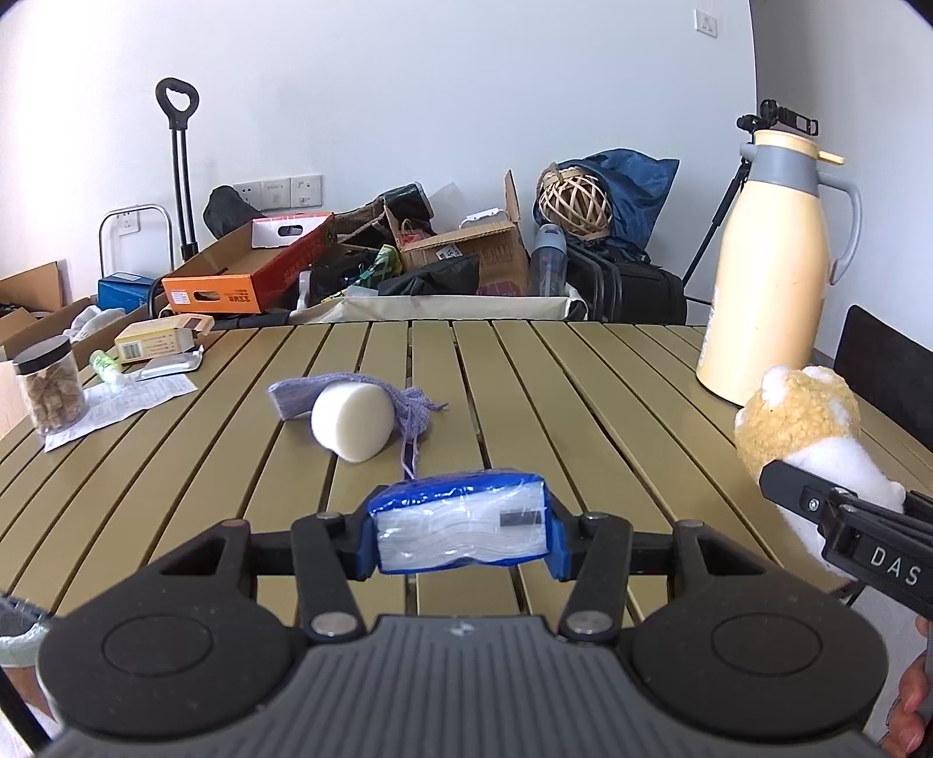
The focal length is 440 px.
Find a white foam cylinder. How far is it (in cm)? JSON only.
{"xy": [351, 417], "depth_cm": 30.8}
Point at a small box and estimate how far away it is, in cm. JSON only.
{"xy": [144, 340], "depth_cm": 49.5}
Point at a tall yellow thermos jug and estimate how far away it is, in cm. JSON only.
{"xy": [775, 267], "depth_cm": 34.9}
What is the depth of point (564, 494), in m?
0.301
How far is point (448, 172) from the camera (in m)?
1.053
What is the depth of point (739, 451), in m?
0.189
